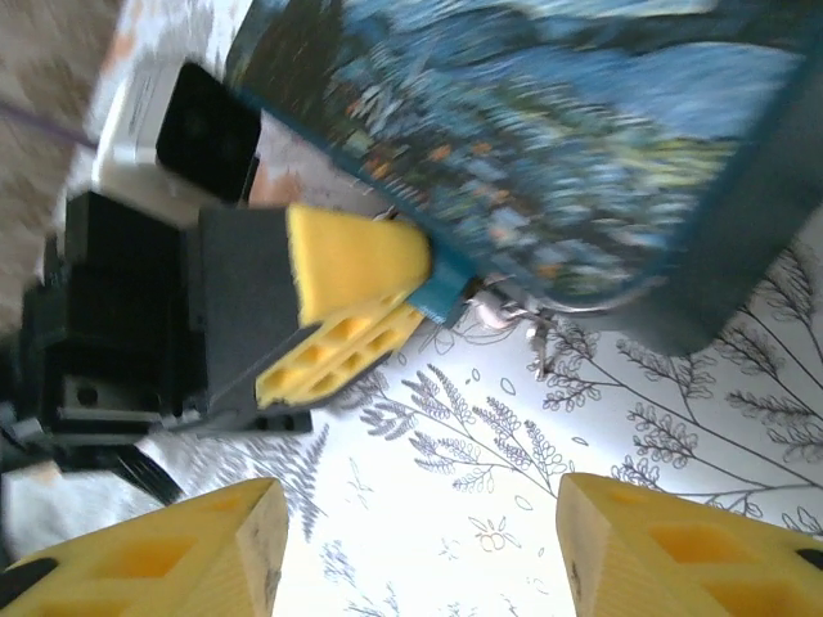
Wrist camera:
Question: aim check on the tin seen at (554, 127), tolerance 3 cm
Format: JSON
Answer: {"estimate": false}

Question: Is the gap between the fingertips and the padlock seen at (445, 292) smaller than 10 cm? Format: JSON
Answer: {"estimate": true}

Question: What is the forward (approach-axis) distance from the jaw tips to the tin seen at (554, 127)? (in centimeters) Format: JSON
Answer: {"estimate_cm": 3}

